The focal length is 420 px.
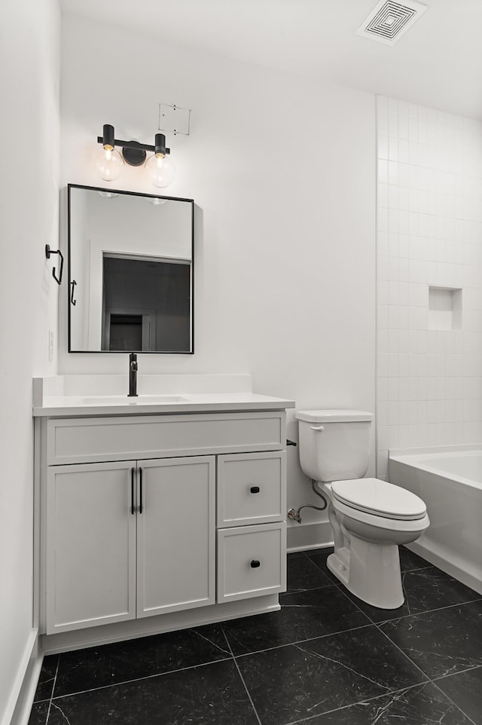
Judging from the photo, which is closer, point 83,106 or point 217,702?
point 217,702

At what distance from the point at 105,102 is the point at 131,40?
1.16 feet

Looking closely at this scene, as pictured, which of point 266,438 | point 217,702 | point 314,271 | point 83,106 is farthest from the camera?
point 314,271

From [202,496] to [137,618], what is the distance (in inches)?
18.5

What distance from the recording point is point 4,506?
3.30 ft

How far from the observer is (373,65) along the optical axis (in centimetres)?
229

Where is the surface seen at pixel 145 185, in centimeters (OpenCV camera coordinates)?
(-48, -88, 210)

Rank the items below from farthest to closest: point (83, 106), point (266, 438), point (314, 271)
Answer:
point (314, 271) → point (83, 106) → point (266, 438)

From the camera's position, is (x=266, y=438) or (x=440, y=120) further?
(x=440, y=120)

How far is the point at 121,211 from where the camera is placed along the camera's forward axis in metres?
2.04

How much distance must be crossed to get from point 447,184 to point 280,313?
1.47 meters

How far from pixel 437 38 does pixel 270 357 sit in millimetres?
1804

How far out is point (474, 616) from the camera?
1691 millimetres

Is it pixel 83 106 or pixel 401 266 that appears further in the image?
pixel 401 266

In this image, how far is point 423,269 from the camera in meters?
2.64

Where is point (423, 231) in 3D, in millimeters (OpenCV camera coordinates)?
(1146, -820, 2641)

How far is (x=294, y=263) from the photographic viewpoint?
235cm

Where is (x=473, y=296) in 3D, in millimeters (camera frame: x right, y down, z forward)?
(1532, -434, 2773)

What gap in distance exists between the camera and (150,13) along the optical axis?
77.4 inches

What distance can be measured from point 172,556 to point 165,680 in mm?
362

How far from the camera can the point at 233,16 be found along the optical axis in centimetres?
198

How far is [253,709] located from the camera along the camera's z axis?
1228mm

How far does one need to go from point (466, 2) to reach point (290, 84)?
34.4 inches
